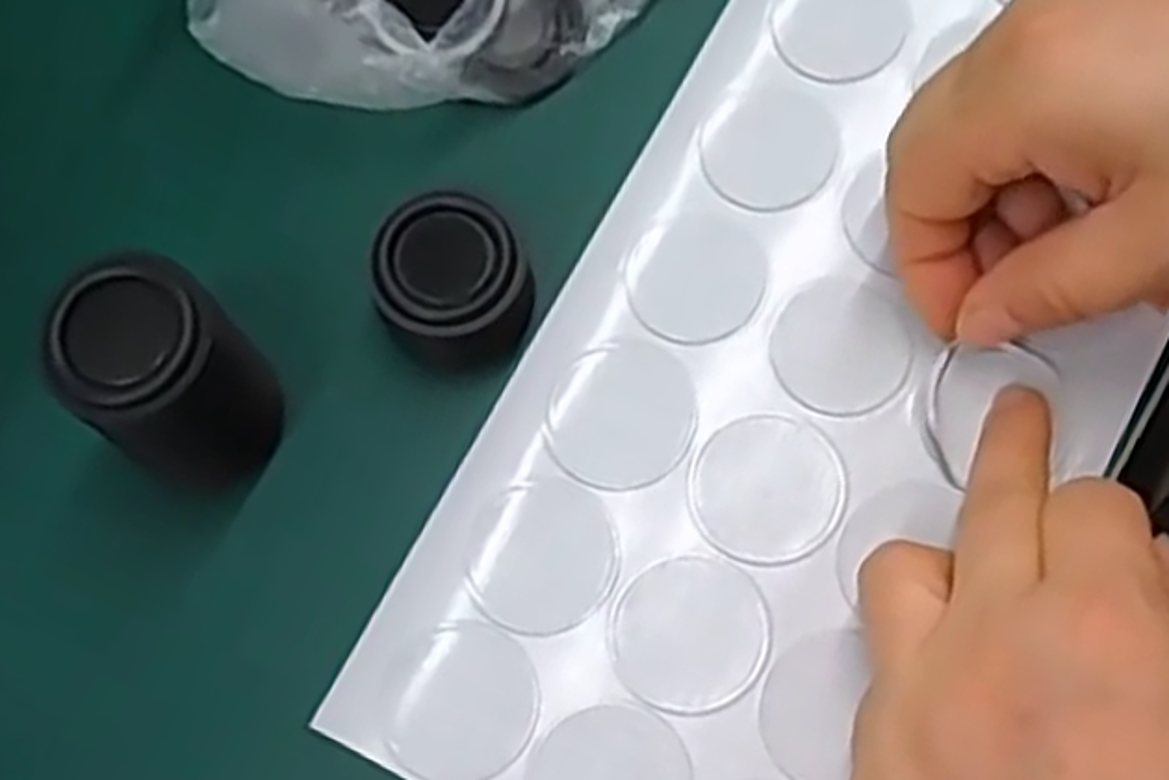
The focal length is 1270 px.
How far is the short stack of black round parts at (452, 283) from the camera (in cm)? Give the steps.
Edges: (452, 191), (452, 376)
Physical size ≈ 4.6 cm
Size in the image = 376 - 191 = 185 px
Distance = focal length * physical size / size in the image = 1270 * 4.6 / 185 = 31.6 cm
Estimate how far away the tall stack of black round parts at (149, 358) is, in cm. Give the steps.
Edges: (60, 291), (273, 457)
Physical size ≈ 6.3 cm
Size in the image = sqrt((273 - 60)^2 + (457 - 291)^2) = 270 px
Distance = focal length * physical size / size in the image = 1270 * 6.3 / 270 = 29.6 cm
